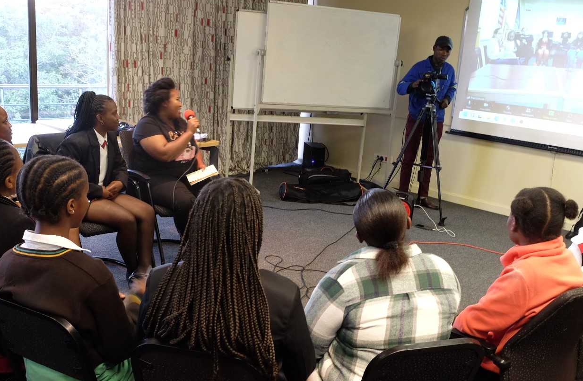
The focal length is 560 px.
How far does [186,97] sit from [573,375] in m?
4.14

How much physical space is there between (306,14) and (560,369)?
386 centimetres

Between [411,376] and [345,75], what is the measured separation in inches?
159

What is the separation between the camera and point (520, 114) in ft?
15.7

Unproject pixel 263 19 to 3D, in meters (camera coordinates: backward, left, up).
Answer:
(-4.77, 0.24, 1.42)

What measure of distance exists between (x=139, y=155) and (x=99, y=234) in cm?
60

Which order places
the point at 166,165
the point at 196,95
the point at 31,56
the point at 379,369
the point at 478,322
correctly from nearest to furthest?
the point at 379,369 < the point at 478,322 < the point at 166,165 < the point at 31,56 < the point at 196,95

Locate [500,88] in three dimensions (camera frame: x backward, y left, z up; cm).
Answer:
(-485, -179, 86)

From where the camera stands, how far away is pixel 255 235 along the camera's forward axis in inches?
48.3

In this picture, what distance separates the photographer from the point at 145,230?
296 cm

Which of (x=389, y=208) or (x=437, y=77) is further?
(x=437, y=77)

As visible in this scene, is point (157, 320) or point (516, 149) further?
point (516, 149)

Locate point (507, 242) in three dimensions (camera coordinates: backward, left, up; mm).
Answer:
(-4189, -1607, -384)

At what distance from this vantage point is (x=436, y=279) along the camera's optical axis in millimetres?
1376

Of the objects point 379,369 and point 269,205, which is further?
point 269,205

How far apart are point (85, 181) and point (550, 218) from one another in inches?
53.5

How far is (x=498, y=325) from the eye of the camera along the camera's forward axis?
64.2 inches

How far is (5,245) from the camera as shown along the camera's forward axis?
1607mm

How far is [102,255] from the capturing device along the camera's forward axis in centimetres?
346

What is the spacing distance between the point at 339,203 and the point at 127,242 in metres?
2.39

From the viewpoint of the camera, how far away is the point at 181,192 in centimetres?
317

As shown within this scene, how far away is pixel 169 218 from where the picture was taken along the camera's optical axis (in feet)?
14.7

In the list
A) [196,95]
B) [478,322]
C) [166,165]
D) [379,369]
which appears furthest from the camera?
[196,95]
